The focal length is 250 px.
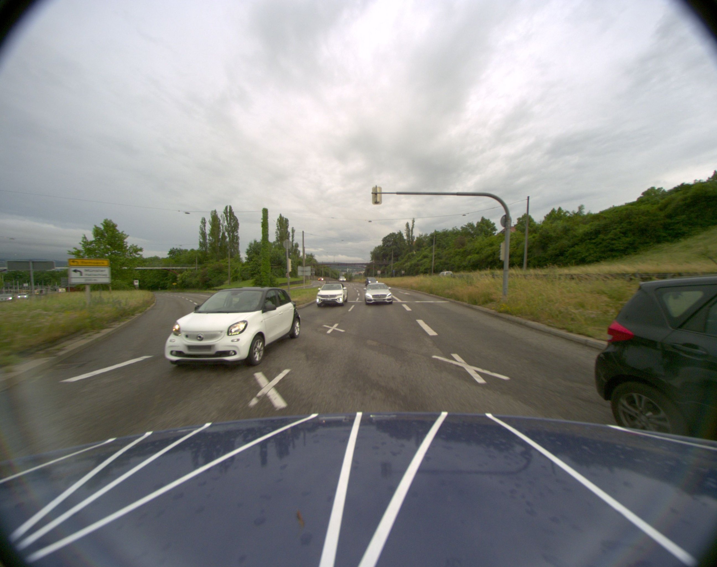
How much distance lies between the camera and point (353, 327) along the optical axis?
9397 mm

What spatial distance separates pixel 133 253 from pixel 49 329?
39072 millimetres

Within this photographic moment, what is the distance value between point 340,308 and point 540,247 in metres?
33.2

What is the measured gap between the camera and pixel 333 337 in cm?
796

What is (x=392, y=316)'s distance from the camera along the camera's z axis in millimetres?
12365

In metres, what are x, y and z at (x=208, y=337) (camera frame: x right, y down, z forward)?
(-2.68, 0.91, 4.45)

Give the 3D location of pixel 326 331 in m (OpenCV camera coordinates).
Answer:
(-1.19, 1.58, 8.92)

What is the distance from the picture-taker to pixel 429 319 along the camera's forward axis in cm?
1110

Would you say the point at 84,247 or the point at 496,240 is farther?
the point at 496,240

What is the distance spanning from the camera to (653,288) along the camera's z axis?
7270mm

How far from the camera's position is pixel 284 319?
252 inches

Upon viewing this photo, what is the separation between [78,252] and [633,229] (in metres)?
65.2

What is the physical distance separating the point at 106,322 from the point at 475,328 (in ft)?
44.8

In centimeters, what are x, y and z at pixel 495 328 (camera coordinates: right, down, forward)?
(465, 145, 866)

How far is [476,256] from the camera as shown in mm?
50978

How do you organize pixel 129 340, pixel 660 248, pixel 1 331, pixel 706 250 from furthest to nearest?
pixel 660 248
pixel 706 250
pixel 129 340
pixel 1 331

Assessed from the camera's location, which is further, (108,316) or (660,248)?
(660,248)

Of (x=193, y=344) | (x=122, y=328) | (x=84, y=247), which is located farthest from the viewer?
(x=84, y=247)

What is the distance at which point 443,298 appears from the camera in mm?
19096

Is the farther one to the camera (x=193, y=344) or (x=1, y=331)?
(x=1, y=331)

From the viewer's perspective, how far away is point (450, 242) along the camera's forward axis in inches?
3039

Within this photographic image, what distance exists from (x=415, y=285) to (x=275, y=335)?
27.3 meters

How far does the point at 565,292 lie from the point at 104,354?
569 inches
